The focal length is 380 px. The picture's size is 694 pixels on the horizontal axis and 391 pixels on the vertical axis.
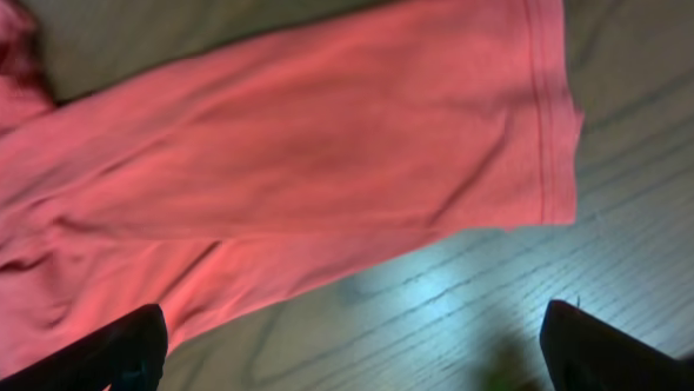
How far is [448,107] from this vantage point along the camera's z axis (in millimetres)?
247

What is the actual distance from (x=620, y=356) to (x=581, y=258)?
0.697 feet

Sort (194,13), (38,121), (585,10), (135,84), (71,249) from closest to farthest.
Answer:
(585,10)
(194,13)
(135,84)
(38,121)
(71,249)

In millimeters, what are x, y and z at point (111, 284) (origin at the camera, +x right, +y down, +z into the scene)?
(-220, 83, 356)

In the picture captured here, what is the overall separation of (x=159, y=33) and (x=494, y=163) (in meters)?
0.259

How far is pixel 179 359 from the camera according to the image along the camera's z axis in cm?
36.1

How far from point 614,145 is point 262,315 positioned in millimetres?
285

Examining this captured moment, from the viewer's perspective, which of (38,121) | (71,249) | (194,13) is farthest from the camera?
(71,249)

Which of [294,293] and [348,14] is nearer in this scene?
[348,14]

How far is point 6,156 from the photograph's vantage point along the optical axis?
13.32 inches

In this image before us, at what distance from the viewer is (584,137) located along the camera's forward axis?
232mm

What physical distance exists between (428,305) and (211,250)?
182mm

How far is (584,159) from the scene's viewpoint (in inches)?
9.26

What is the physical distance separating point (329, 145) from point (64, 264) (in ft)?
0.956

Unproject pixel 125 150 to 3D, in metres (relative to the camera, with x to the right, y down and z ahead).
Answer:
(-0.184, -0.038, 0.316)

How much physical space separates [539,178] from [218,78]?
0.768 feet

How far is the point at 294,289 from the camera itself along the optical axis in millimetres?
310

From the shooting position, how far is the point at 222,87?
282mm

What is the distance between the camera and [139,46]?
29.0cm

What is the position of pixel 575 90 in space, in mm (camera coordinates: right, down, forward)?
(138, -64, 227)

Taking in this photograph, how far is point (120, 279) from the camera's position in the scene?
352 mm

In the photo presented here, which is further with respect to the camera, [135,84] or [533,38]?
[135,84]

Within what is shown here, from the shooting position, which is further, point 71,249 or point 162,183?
point 71,249
